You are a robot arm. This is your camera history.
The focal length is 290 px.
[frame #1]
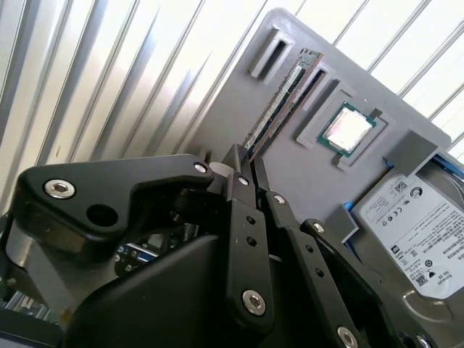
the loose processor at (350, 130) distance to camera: 239 mm
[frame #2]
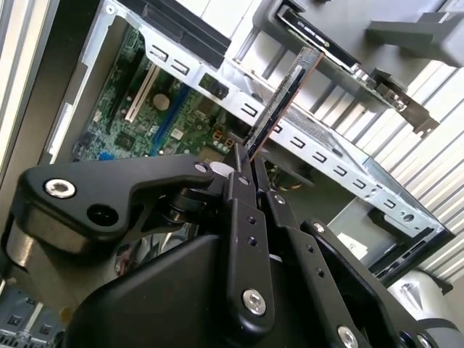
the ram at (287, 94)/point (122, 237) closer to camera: point (122, 237)
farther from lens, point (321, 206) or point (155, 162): point (321, 206)
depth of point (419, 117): 265 mm
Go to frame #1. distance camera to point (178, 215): 104 mm
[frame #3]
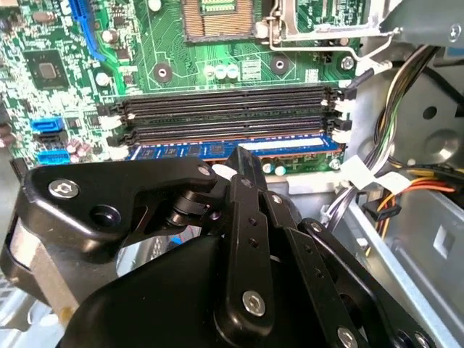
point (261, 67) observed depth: 182 mm
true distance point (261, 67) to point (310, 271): 139 mm
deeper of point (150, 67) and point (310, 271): point (150, 67)
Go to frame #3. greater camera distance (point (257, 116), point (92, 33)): point (257, 116)
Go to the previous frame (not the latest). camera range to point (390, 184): 344 mm
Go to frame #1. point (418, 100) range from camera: 247 mm
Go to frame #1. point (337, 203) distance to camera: 286 mm
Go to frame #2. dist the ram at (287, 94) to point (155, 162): 73 mm
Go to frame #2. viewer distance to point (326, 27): 322 mm
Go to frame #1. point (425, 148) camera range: 229 mm
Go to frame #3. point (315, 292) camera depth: 75 mm
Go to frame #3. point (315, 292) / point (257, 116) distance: 141 mm
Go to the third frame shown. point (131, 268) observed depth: 175 mm
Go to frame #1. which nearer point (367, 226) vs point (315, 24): point (315, 24)
